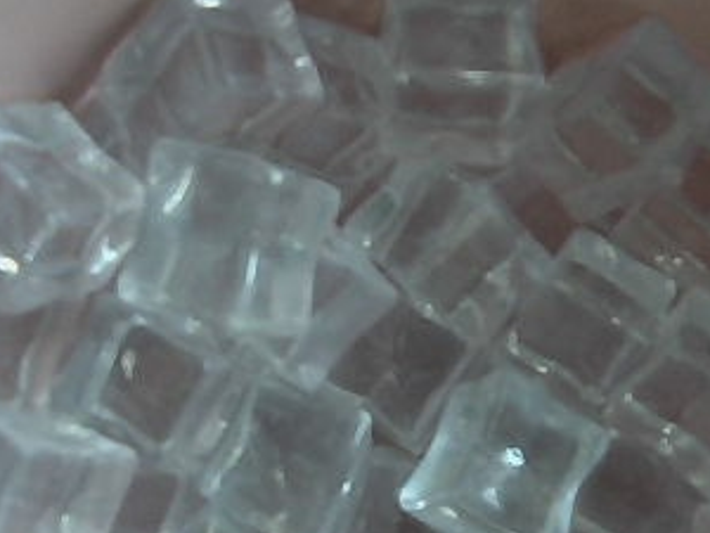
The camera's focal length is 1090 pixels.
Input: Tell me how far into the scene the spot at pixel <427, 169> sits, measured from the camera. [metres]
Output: Around 0.173 m
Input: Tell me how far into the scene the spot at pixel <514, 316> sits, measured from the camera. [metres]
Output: Around 0.177 m
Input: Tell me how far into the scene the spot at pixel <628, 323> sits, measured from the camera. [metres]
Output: Around 0.177 m
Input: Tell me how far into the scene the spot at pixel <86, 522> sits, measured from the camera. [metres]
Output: Around 0.159 m
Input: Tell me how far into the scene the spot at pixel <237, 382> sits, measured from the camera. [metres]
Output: Around 0.166 m
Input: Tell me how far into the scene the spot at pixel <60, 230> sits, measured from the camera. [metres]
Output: Around 0.155 m
